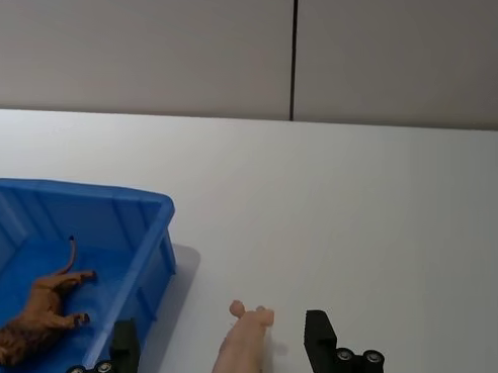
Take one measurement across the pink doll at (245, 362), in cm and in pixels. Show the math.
Physical size ~ 2.7 cm
Opposite edges: (218, 354), (261, 367)
Size in pixels = sqrt((261 - 218)**2 + (367 - 354)**2) = 45 px
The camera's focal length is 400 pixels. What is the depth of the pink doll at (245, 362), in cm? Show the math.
Distance = focal length * physical size / size in pixels = 400 * 2.7 / 45 = 24.0 cm
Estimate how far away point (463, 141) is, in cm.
42.4
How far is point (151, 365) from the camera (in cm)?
29.2
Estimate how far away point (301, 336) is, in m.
0.294
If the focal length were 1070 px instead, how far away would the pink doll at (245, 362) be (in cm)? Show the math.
Distance = focal length * physical size / size in pixels = 1070 * 2.7 / 45 = 64.2 cm
